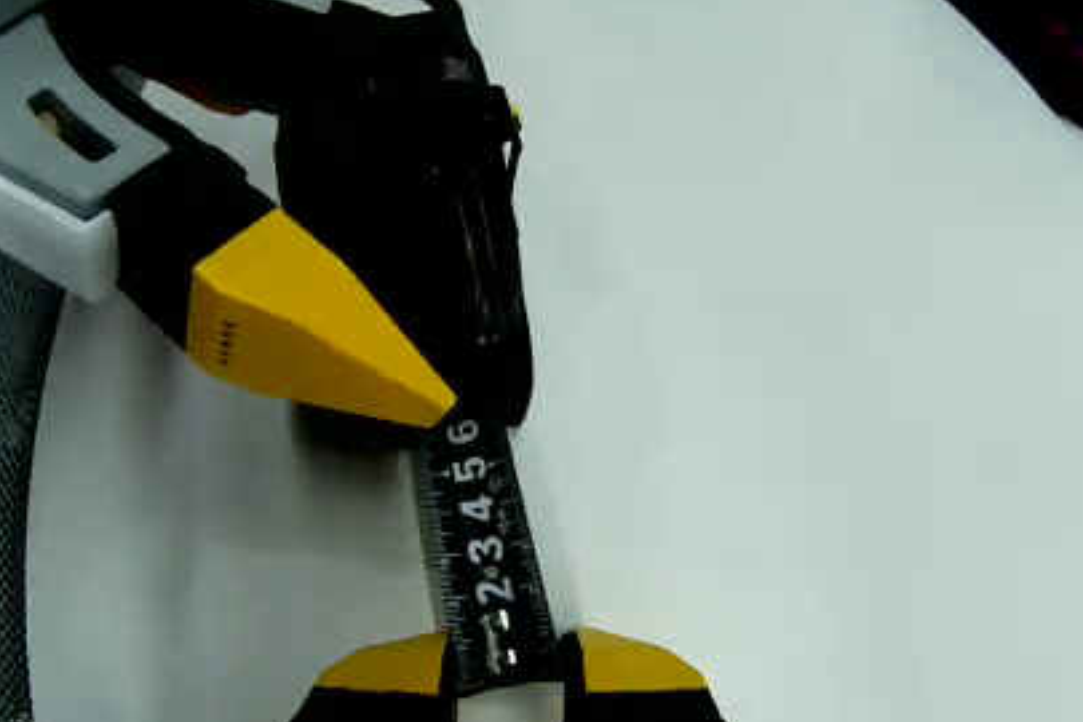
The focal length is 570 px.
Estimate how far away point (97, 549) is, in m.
0.138
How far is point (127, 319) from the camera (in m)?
0.178
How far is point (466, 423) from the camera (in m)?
0.134
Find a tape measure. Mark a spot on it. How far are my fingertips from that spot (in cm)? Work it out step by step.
Where the fingertips would meet: pixel (525, 610), depth ≈ 12.5 cm
Tape measure: pixel (490, 594), depth ≈ 10.8 cm
Forward = object depth - fingertip depth = 10.8 - 12.5 = -1.7 cm
Right of the fingertips ≈ -0.8 cm
Down from the fingertips ≈ -1.2 cm
Distance = √(forward² + right² + down²) = √((-1.7)² + (-0.8)² + (-1.2)²) = 2.2 cm
